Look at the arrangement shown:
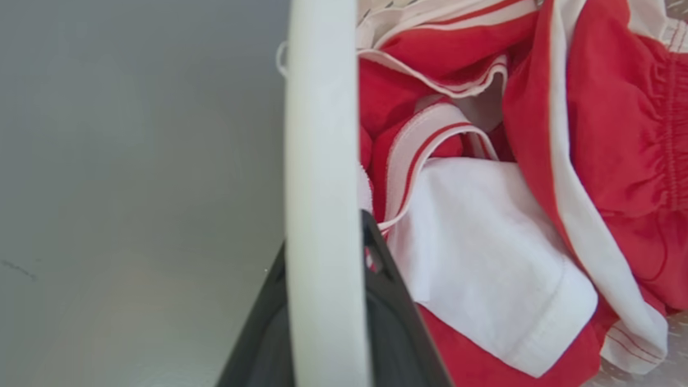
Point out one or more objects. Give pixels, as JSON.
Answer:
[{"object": "handle", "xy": [322, 122]}]

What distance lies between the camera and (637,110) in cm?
15.3

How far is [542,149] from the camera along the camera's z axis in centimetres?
15.4

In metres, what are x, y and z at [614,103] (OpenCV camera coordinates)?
(0.099, -0.033, 0.151)

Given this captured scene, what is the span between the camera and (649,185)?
15.3 centimetres

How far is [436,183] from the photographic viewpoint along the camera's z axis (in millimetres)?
162

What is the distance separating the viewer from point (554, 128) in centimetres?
15.0

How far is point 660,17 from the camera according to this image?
6.36 inches

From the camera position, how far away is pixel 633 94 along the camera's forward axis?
15.3 centimetres

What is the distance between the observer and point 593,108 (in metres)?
0.150
